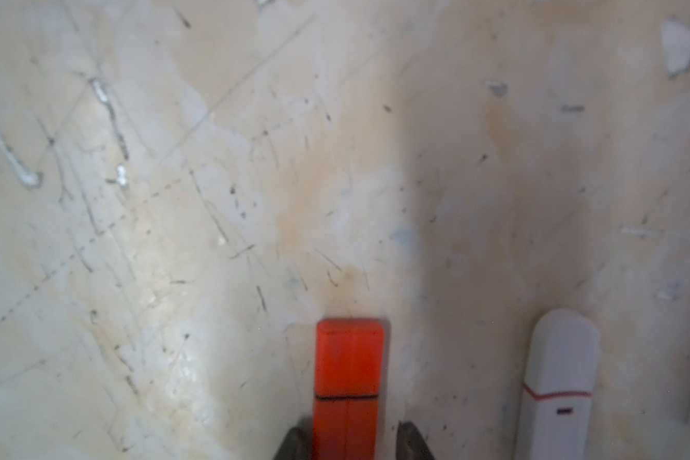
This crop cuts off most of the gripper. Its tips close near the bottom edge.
Is the TCP nearer the orange usb drive at 346,426 or the white rounded drive at 555,410?
The orange usb drive
Which direction along each gripper axis, and how far, to get the fingertips on the cover at 350,358? In centimeters, please.
Left 0.1cm, up 2.5cm, forward 0.4cm
